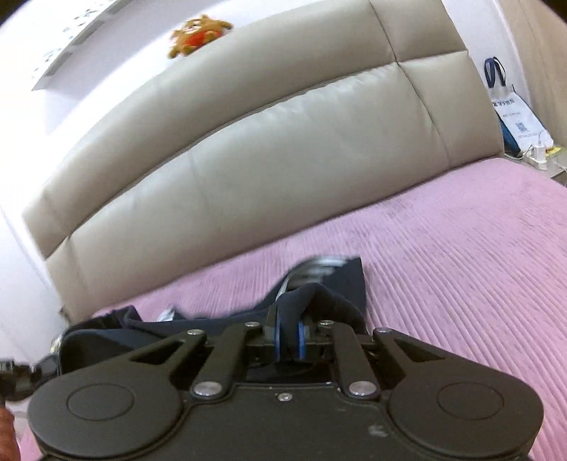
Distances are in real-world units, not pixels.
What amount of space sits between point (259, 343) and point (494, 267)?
1.439 ft

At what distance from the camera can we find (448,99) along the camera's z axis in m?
0.54

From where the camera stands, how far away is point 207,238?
2.413 ft

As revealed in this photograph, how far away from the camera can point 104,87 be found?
104.8 centimetres

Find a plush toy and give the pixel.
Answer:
(198, 34)

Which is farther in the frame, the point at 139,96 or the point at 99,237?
the point at 99,237

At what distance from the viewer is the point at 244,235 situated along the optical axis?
0.73m

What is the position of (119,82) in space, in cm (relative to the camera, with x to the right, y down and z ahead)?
(-96.8, -93.9, 104.7)

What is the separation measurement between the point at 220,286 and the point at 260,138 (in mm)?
404

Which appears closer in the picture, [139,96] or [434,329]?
[434,329]

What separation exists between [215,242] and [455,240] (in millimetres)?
610

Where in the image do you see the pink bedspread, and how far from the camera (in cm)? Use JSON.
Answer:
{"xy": [460, 269], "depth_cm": 38.6}

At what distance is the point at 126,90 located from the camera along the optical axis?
1068 millimetres

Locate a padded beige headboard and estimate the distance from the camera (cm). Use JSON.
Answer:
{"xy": [247, 149], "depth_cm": 65.1}

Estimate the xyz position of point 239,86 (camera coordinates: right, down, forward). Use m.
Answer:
(-0.130, -0.414, 0.583)

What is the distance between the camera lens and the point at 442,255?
1.420 ft

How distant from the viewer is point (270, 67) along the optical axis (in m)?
0.56

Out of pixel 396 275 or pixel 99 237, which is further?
pixel 99 237

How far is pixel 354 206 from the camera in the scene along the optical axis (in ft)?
2.25

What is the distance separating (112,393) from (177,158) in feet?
2.47
